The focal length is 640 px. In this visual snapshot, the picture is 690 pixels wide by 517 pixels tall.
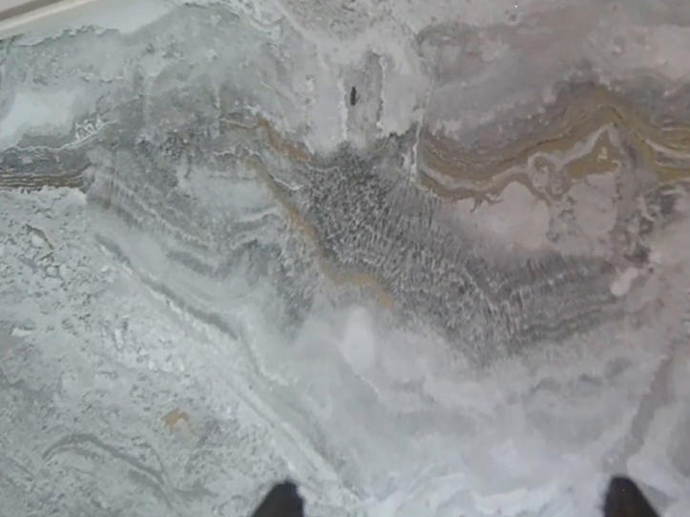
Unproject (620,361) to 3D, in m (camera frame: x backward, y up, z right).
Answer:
(-0.150, -0.023, 0.066)

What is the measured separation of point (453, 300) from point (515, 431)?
0.03 meters

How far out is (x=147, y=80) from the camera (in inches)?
8.22

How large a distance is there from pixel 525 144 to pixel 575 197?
0.02 metres

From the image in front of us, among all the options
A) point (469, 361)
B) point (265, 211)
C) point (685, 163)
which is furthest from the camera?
point (265, 211)

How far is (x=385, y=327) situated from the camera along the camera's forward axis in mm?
178

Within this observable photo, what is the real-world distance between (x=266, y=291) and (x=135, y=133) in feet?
0.21

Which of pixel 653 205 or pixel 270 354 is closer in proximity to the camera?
pixel 653 205

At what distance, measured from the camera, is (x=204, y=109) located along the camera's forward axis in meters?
0.20

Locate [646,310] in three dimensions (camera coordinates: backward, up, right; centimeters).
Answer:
(-14.6, -1.1, 7.1)

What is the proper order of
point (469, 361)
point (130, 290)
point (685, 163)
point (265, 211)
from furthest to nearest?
point (130, 290)
point (265, 211)
point (469, 361)
point (685, 163)

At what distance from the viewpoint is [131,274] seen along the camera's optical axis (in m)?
0.22

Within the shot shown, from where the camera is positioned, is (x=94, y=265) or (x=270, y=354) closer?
(x=270, y=354)

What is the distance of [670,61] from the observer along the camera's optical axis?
137mm

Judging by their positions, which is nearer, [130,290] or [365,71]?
[365,71]

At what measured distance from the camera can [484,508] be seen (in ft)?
0.56

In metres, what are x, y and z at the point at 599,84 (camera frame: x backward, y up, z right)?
(-0.145, 0.039, 0.062)

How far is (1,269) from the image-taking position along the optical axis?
244 mm

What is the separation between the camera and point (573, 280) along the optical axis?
0.503 feet

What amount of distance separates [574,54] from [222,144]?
0.345ft

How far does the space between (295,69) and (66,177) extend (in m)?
0.09

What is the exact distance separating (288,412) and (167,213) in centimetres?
6.8

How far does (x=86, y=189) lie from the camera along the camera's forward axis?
0.733 feet
